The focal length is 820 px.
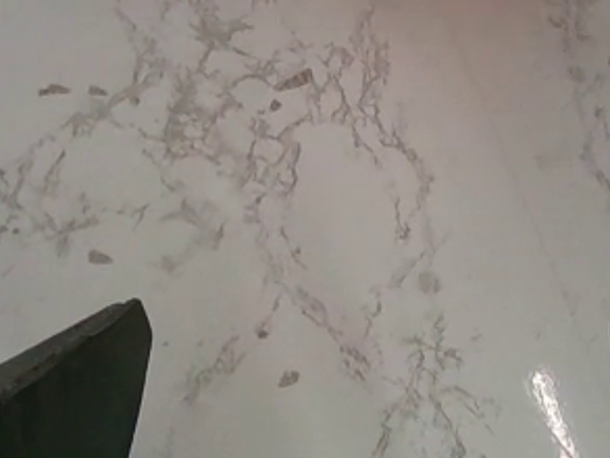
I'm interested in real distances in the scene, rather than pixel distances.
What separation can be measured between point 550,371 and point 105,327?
0.34 metres

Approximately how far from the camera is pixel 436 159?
18.12 inches

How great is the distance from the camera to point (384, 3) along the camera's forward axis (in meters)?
0.50

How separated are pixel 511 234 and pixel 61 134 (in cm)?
24.4

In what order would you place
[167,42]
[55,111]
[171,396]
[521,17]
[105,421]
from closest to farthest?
[105,421], [171,396], [55,111], [167,42], [521,17]

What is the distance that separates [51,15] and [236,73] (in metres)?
0.10

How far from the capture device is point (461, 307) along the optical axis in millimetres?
427

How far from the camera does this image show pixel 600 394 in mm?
428

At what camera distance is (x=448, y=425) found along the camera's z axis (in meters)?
0.40

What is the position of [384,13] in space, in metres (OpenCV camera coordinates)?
(0.049, -0.131, 0.493)

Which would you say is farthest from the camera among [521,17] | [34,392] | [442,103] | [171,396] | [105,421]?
[521,17]

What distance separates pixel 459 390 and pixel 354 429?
6.0cm

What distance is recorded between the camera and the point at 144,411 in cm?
36.5

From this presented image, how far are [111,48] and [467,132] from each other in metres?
0.20

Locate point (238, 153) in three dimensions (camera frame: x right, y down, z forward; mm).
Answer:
(-34, -39, 428)

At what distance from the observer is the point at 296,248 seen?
0.42 meters

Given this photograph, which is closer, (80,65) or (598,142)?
(80,65)

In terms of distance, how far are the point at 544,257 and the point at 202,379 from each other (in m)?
0.20

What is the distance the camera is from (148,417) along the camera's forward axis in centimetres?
36.5

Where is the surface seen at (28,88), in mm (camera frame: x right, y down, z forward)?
(-134, -69, 411)

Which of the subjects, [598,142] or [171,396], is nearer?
[171,396]

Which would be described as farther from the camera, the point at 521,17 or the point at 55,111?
the point at 521,17

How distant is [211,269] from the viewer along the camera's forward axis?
0.40 meters
